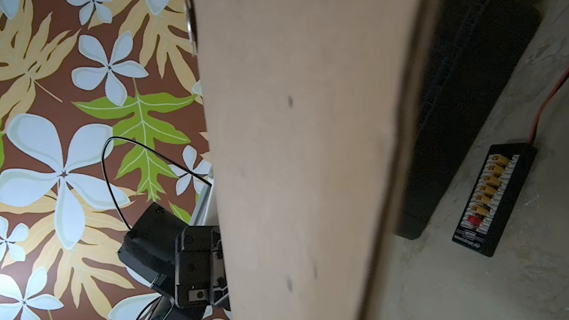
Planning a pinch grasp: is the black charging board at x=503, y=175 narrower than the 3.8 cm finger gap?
no
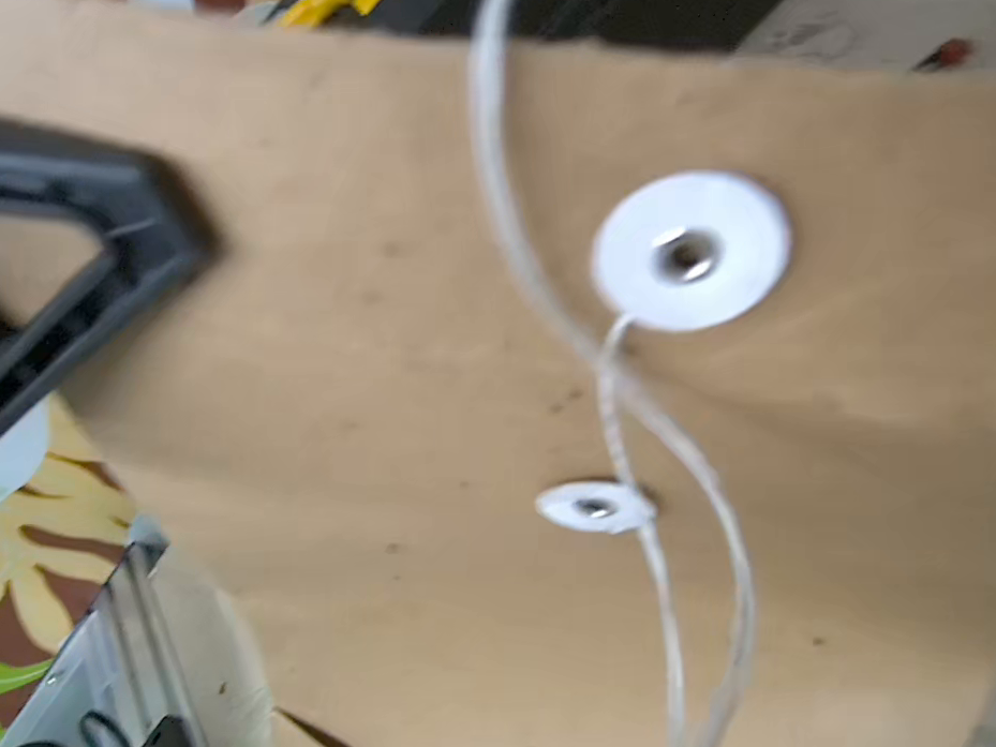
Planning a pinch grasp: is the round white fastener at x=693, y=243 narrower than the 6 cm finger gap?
yes
